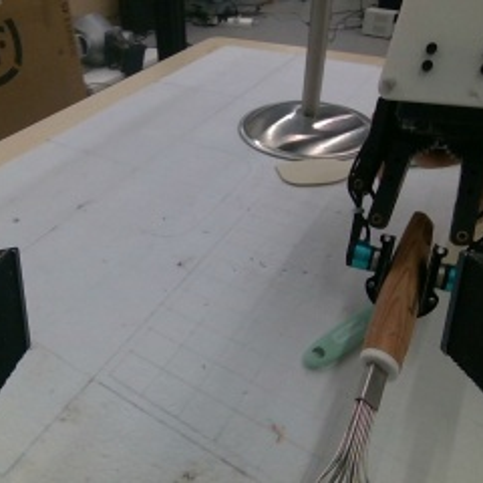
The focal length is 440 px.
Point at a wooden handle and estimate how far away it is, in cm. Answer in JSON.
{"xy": [397, 302], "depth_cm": 22.1}
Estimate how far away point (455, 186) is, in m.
0.380
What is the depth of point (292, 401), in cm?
23.2
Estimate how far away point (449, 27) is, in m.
0.184
